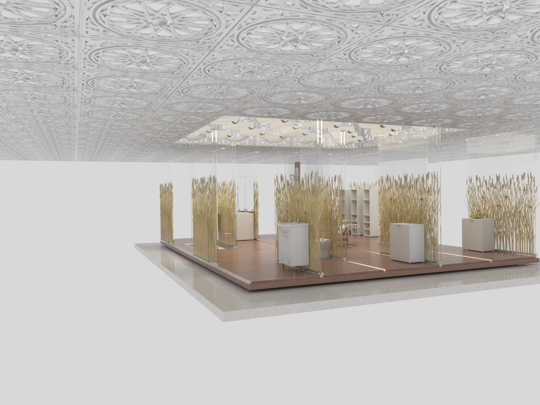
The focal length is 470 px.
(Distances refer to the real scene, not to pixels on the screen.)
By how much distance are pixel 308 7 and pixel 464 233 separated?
858 cm

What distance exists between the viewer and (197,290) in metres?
7.40

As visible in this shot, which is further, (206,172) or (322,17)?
(206,172)

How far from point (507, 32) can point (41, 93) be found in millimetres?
5814

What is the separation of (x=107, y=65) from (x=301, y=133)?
12.4ft

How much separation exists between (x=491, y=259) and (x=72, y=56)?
821cm

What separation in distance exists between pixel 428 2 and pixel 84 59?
351cm

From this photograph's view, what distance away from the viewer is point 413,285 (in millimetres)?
7549

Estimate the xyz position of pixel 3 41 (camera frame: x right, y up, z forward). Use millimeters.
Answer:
(-2493, 1505, 4383)

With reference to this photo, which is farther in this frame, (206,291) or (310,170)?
(310,170)

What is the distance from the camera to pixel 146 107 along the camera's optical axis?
7670mm

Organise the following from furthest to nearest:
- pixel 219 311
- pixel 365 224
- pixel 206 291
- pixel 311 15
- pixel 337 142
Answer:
pixel 365 224, pixel 337 142, pixel 206 291, pixel 219 311, pixel 311 15

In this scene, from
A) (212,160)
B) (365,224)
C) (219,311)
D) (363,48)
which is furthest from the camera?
(365,224)

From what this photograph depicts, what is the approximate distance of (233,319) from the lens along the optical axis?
6.05 meters

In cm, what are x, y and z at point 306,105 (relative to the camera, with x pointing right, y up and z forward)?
(60, 160, 768)

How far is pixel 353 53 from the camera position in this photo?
16.0 ft

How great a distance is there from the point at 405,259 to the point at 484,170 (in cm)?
345

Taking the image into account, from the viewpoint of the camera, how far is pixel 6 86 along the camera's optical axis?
6.11 m

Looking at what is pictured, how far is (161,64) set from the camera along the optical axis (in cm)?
522

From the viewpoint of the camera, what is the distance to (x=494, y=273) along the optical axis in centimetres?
858

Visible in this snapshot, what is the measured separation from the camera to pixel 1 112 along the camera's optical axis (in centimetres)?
797

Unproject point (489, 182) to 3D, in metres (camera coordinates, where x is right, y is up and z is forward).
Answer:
(4.96, 0.45, 10.58)
